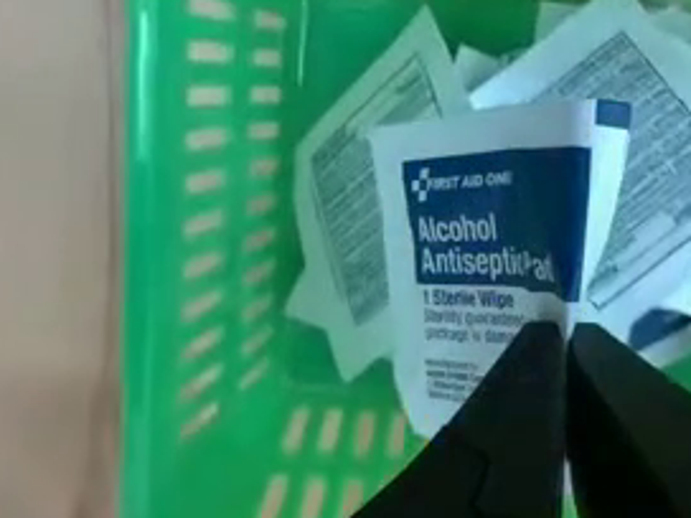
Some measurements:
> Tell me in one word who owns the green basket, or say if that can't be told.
Unknown
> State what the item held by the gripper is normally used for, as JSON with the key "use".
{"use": "cleaning and disinfecting skin"}
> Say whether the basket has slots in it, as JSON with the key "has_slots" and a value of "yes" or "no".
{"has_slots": "yes"}
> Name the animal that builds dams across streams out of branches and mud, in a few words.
The beaver
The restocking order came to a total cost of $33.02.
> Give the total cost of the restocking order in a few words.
$33.02
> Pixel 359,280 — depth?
I'd say 6.1 inches.
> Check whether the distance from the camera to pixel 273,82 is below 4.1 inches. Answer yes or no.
no
